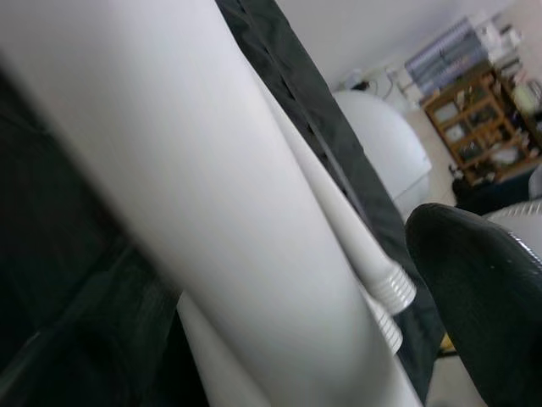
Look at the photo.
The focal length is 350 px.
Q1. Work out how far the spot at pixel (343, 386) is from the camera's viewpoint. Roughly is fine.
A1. Maybe 7 centimetres.

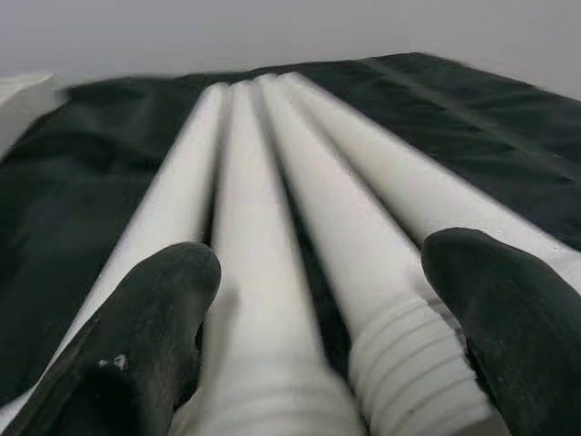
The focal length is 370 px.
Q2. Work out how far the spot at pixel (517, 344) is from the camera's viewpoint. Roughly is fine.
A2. Maybe 7 centimetres.

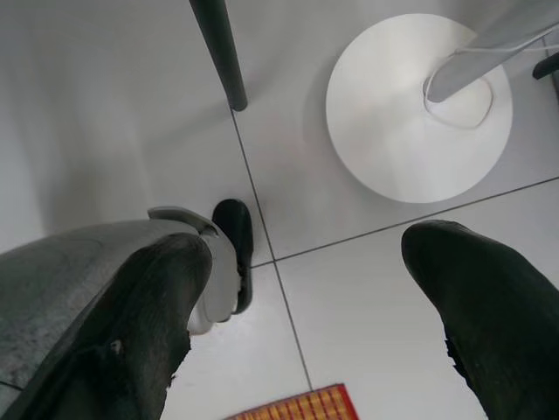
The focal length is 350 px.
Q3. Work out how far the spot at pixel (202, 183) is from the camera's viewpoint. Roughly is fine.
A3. Maybe 62 centimetres.

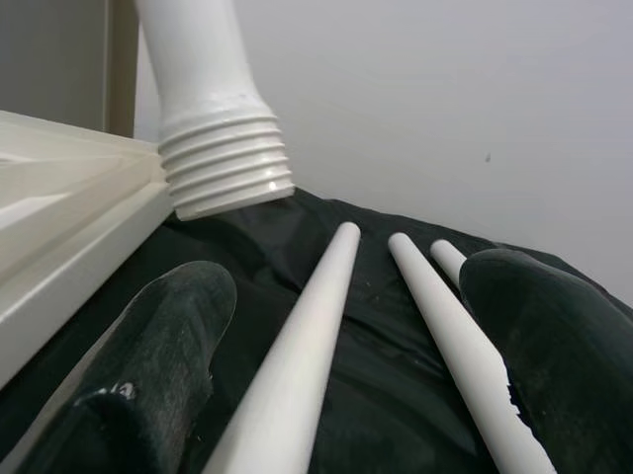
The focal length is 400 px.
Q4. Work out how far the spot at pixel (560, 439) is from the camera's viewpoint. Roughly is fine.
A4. Maybe 7 centimetres.

